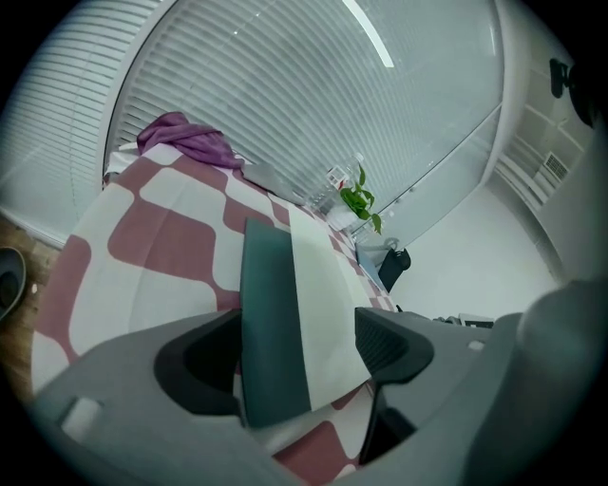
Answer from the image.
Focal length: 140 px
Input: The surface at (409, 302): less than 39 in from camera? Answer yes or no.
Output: No.
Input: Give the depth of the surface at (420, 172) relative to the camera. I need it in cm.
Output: Estimated at 61.1 cm.
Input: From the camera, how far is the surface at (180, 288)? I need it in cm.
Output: 8.2 cm or so.
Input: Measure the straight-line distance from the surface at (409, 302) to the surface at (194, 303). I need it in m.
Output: 2.079 m
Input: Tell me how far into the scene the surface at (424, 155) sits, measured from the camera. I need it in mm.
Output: Estimated at 521 mm.
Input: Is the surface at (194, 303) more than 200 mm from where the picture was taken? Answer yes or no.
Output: No.
